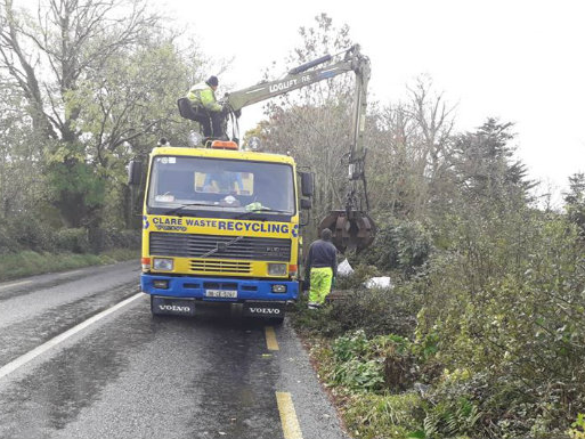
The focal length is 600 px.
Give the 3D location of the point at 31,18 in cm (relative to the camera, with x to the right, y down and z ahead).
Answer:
(-1067, -820, 2436)

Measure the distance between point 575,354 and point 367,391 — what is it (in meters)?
2.02

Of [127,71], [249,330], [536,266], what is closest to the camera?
[536,266]

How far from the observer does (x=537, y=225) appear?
24.2ft

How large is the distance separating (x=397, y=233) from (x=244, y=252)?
717 cm

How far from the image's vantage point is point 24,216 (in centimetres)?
2245

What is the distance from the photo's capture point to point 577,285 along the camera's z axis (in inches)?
167

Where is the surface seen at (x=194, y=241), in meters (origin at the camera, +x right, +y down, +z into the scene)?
(-1.43, 0.31, 8.70)

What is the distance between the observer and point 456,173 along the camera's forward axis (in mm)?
29305

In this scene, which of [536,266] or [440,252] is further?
[440,252]

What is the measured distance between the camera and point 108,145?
2678 cm

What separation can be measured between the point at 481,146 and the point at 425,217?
19855 mm

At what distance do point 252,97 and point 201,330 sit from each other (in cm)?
557

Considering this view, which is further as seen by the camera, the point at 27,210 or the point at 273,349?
the point at 27,210

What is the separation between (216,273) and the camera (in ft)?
28.7

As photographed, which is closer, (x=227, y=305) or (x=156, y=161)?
(x=156, y=161)

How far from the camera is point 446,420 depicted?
4.50 metres

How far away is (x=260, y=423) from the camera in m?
4.86

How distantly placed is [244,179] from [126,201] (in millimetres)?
30211

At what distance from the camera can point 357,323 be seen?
8.69 metres

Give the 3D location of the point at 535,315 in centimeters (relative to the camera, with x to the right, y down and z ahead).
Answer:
(178, 70, 444)

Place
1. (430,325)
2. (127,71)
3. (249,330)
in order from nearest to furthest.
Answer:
(430,325) → (249,330) → (127,71)

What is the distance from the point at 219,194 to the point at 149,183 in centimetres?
108
